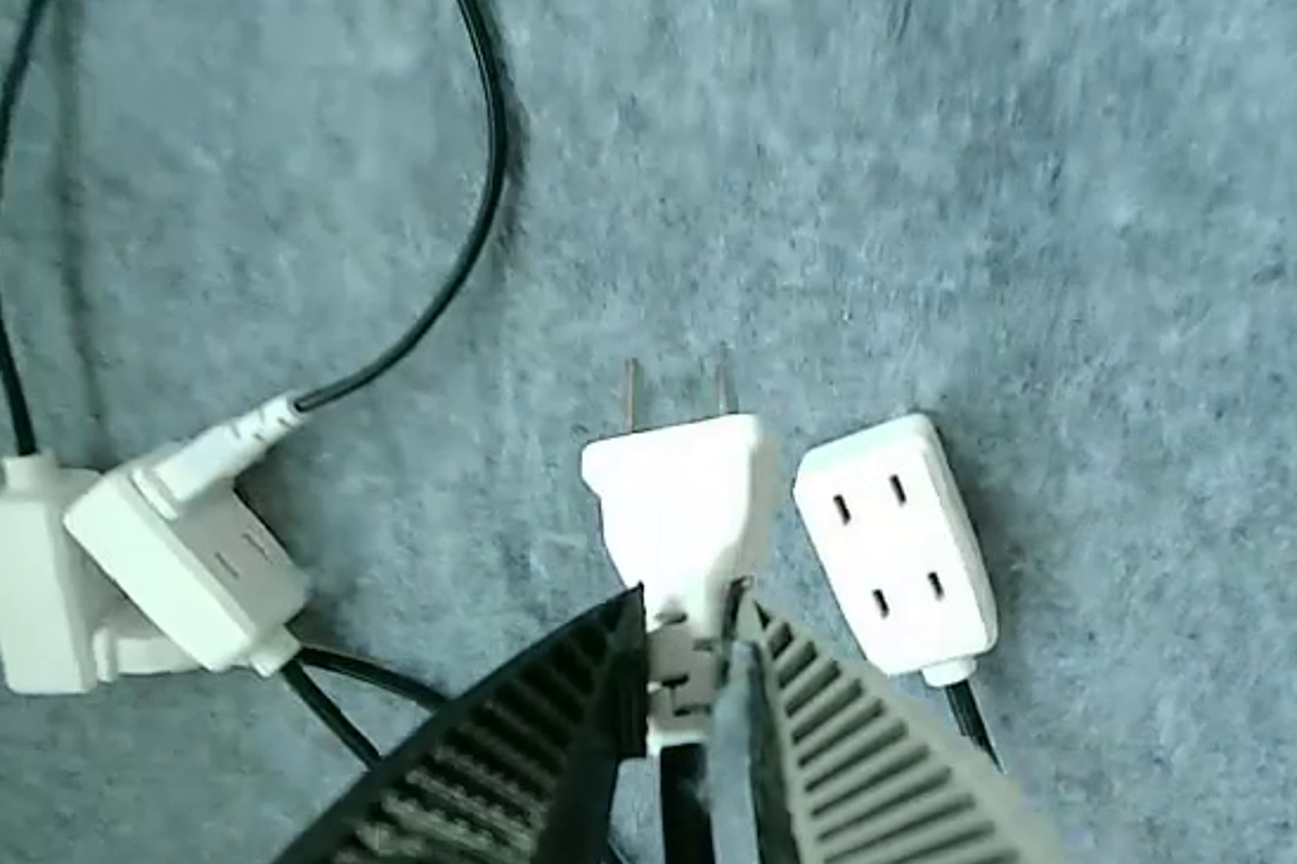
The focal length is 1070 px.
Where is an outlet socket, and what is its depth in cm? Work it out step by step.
Location: (895, 545)
Endpoints: (854, 434), (947, 685)
Apparent size = √((947 - 854)² + (685 - 434)²) = 268 px
Physical size ≈ 5.8 cm
Depth = focal length · physical size / apparent size = 1070 · 5.8 / 268 = 23.2 cm
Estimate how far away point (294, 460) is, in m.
0.254
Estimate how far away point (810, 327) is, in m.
0.222
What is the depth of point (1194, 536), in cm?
22.4
